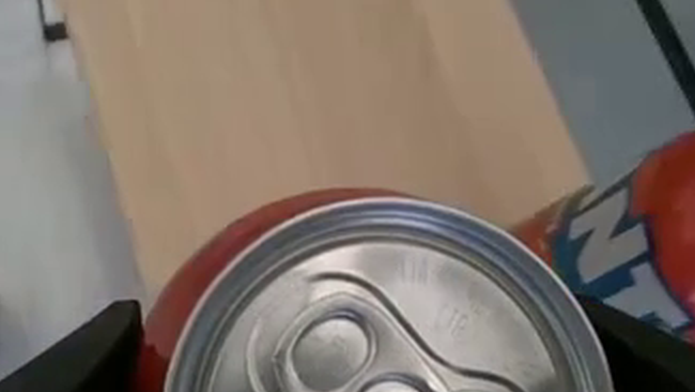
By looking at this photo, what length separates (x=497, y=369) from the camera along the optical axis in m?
0.09

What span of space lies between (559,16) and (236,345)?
1.69 m

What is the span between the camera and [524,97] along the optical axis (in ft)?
1.05

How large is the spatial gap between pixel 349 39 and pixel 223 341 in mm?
238

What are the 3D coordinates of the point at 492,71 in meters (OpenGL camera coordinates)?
(0.065, 0.055, -0.320)

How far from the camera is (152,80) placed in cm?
26.9

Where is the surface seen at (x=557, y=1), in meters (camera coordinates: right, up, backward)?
(0.478, 0.447, -1.655)

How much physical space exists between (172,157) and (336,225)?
18.6 cm

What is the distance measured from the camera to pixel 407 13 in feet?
1.04

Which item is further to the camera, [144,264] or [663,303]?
[144,264]

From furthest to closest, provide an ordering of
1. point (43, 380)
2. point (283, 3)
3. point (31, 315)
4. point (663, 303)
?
point (31, 315), point (283, 3), point (663, 303), point (43, 380)

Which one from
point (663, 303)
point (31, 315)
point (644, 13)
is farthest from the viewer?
point (644, 13)

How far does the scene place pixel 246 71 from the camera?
283mm

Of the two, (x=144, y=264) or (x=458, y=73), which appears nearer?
(x=144, y=264)

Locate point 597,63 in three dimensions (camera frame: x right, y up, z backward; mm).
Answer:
(563, 299, -1630)

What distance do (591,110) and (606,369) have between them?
159.1 cm

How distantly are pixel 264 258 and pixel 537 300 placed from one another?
0.04 metres

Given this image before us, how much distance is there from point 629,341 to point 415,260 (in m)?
0.03

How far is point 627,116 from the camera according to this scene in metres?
1.61

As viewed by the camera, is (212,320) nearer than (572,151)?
Yes

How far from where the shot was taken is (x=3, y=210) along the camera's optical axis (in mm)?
373

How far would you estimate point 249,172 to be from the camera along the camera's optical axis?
0.882 ft

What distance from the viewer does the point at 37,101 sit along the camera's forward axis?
399 millimetres
